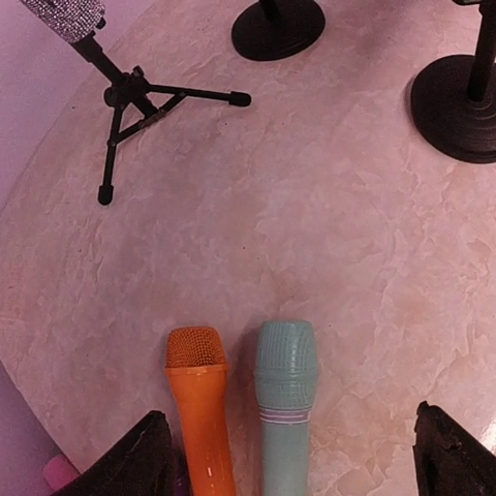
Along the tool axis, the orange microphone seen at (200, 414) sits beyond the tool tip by 0.099 metres.
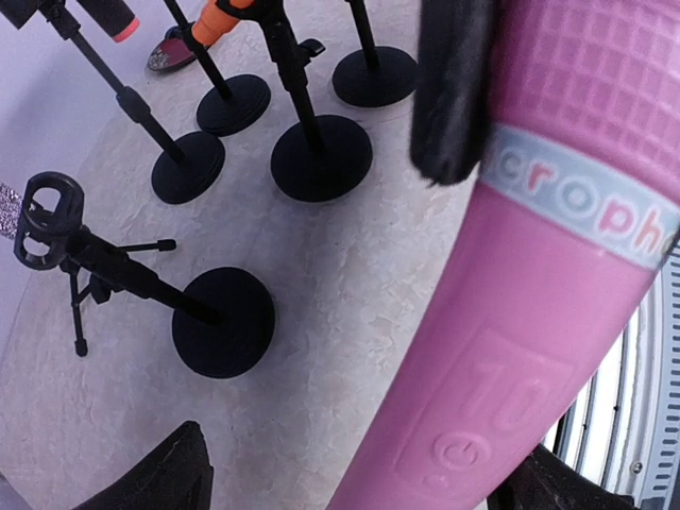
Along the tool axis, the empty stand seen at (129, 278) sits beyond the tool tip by 0.131 metres.
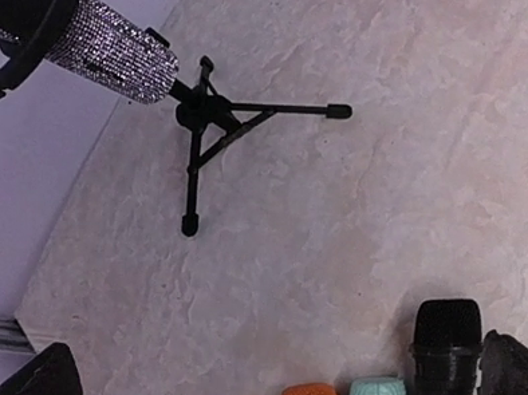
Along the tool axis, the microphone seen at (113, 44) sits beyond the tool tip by 0.157 metres.
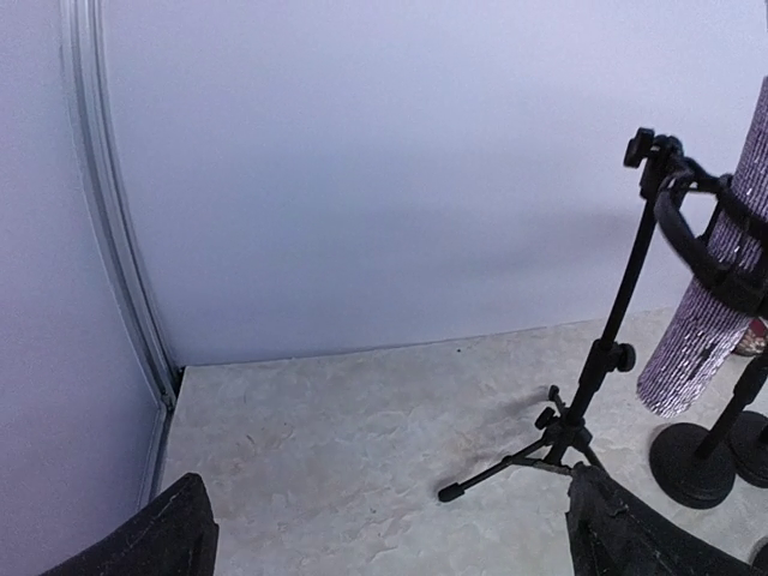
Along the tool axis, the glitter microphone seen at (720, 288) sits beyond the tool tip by 0.048 metres.
